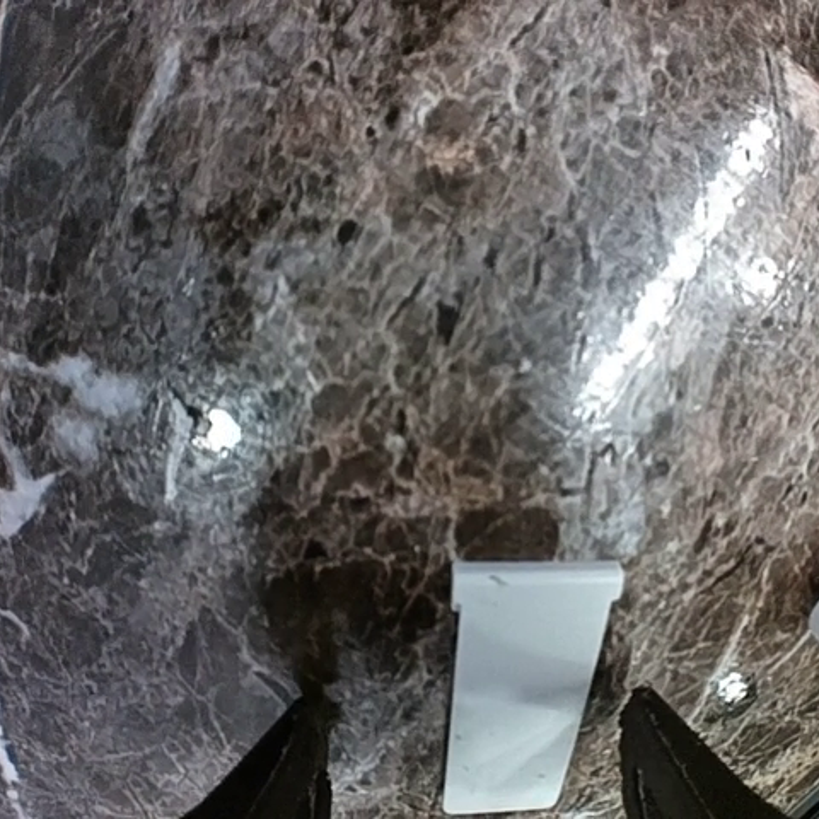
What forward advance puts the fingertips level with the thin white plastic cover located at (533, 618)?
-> 0.006 meters.
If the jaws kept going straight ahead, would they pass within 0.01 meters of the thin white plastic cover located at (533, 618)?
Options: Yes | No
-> No
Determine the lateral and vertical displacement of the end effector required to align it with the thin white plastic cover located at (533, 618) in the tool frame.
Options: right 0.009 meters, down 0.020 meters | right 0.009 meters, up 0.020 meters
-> right 0.009 meters, up 0.020 meters
